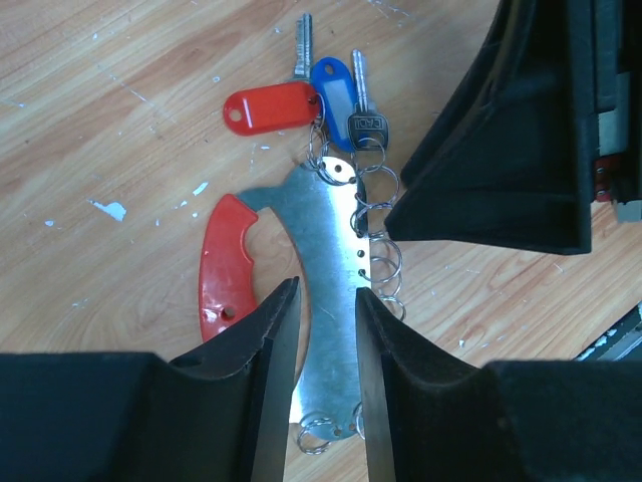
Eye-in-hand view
Looking through the camera, pixel 404,186 is about 19.6 centimetres away.
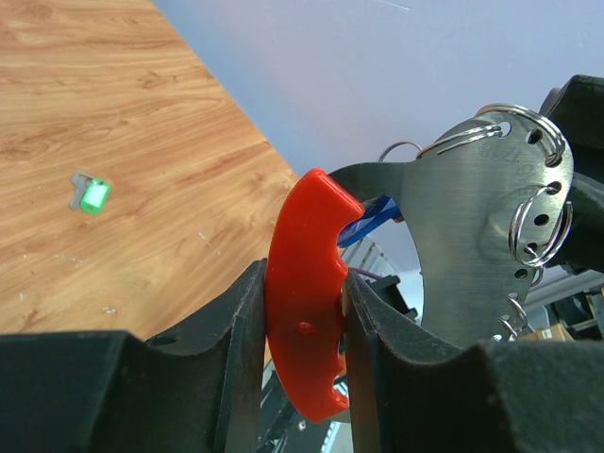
Looking through the camera, pixel 130,180 is about 46.5 centimetres away.
